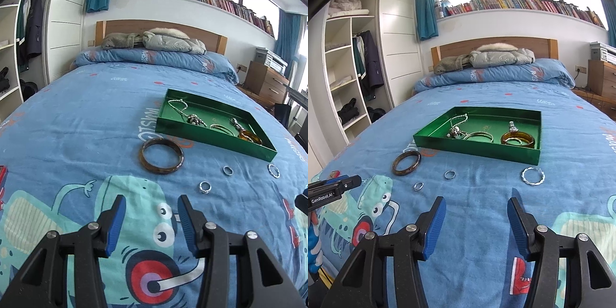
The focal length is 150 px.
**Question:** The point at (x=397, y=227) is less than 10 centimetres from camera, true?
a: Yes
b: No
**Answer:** b

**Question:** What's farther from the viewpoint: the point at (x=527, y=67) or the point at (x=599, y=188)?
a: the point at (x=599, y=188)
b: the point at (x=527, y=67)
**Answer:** b

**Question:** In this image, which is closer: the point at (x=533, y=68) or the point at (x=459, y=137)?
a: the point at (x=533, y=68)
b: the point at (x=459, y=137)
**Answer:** b

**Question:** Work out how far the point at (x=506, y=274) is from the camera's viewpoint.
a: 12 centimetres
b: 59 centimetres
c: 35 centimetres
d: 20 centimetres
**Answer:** a

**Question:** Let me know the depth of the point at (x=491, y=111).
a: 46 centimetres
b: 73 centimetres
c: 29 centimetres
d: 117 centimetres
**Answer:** a

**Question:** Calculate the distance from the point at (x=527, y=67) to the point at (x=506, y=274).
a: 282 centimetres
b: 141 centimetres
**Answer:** b

